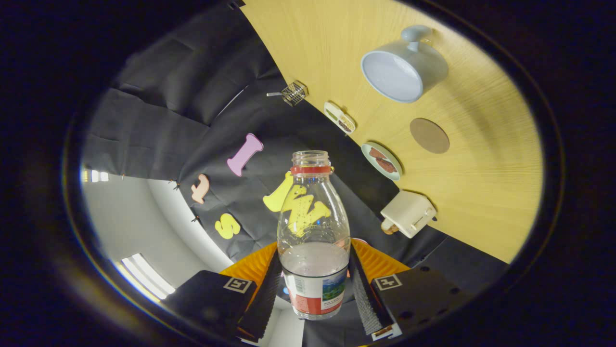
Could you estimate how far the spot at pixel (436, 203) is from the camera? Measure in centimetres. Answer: 43.6 cm
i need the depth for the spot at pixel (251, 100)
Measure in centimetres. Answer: 87.6 cm
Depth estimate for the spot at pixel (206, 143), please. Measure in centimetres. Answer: 98.3 cm
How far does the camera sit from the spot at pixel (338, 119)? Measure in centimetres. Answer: 58.6 cm
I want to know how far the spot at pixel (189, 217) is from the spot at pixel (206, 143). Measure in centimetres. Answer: 85.3 cm
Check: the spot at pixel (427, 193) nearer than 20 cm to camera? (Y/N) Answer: N
